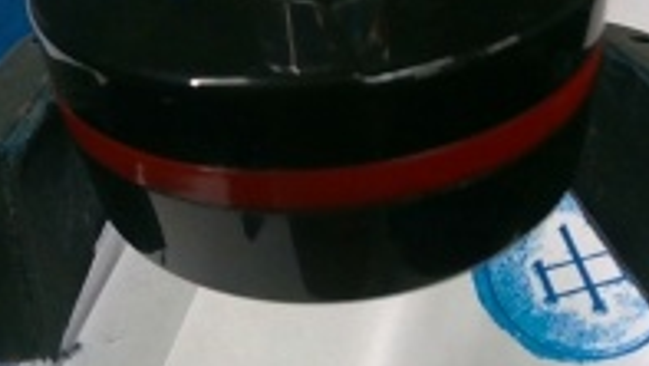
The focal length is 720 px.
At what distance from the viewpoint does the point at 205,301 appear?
16.5 centimetres

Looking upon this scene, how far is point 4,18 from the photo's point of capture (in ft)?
0.664

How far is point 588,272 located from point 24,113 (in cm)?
12.4

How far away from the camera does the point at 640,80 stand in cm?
8.4

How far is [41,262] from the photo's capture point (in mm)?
75

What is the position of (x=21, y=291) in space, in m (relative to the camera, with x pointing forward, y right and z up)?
(0.073, -0.031, -0.011)

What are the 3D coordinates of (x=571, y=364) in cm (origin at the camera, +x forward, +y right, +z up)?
(14.9, 4.9, -3.6)

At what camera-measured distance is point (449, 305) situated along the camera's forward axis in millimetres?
158

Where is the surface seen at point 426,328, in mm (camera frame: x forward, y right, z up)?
(156, 22, -30)

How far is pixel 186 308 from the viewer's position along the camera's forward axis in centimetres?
16.5

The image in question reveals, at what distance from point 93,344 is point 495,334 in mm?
89

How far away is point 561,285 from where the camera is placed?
0.514 ft

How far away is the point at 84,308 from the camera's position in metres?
0.168

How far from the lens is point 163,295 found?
168 mm

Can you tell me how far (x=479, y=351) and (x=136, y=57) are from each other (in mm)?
114

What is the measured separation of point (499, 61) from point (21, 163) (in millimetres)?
47
